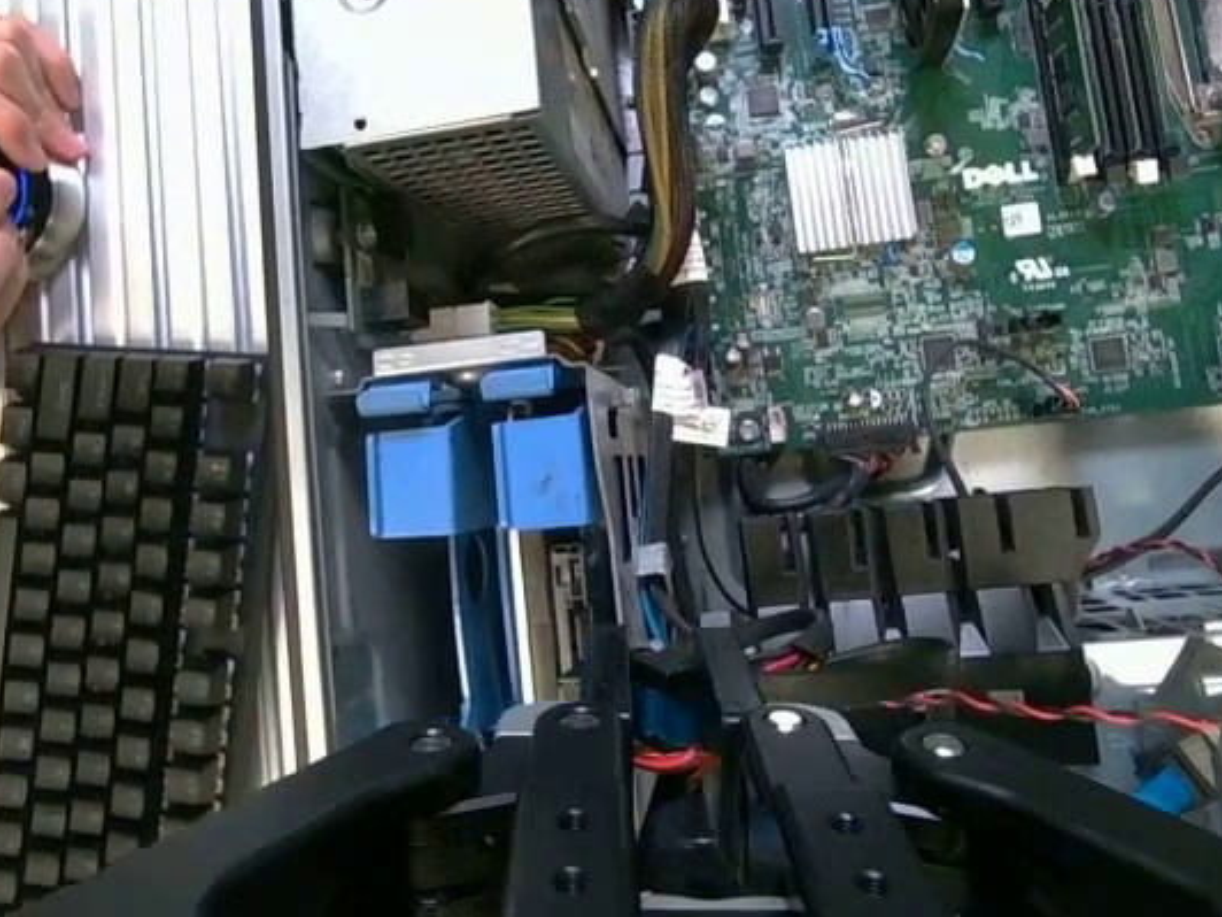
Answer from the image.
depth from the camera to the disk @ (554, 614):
0.22 metres
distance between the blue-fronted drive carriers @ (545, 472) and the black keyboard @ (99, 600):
0.27 metres
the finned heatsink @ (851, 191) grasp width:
0.05 metres
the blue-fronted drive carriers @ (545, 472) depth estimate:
0.22 metres
